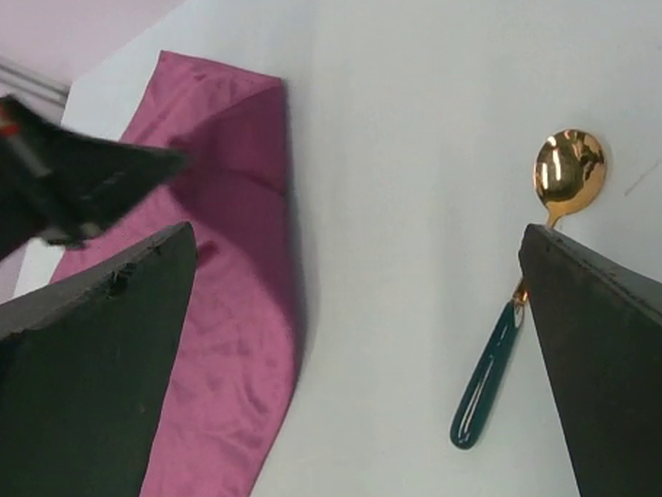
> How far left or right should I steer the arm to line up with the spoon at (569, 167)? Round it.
Right: 11 centimeters.
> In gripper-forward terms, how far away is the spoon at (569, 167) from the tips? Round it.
11 centimeters.
